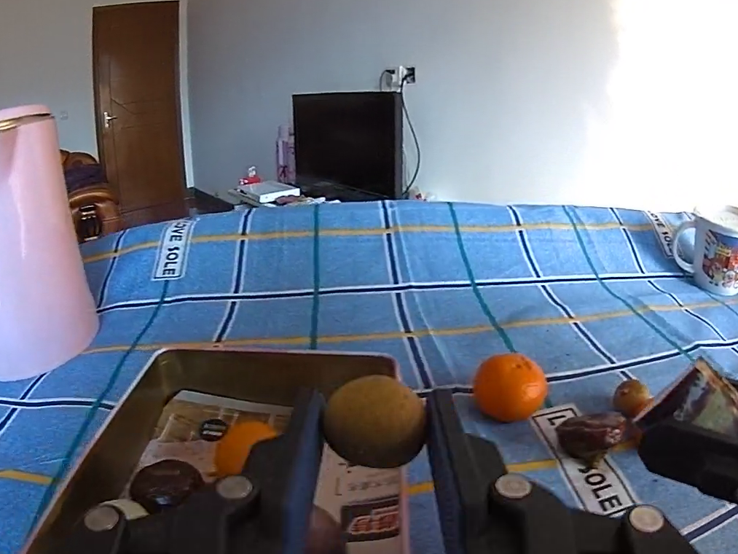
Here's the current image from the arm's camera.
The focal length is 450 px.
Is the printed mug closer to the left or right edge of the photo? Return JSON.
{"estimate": "right"}
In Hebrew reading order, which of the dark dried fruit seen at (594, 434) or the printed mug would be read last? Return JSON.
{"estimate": "the dark dried fruit"}
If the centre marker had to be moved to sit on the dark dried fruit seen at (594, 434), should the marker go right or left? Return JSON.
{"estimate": "right"}
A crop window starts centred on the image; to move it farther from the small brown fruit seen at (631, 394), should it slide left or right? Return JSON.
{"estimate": "left"}
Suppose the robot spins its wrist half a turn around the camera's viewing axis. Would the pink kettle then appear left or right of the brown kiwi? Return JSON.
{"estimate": "right"}
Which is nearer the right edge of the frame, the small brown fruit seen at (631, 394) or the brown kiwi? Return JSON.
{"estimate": "the small brown fruit"}
